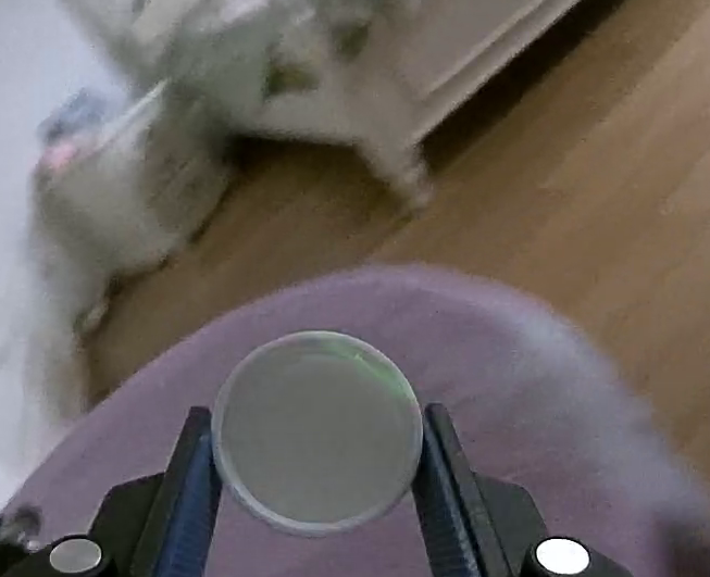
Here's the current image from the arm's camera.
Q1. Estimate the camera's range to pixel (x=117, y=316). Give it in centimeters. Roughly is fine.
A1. roughly 265 centimeters

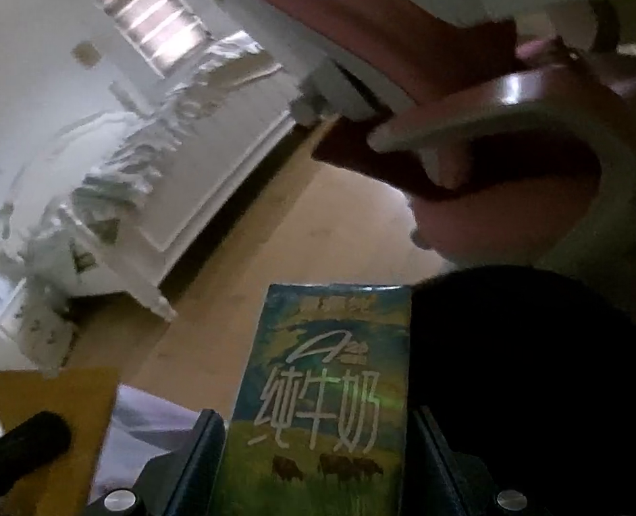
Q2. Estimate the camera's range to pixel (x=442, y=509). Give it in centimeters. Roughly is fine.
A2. roughly 7 centimeters

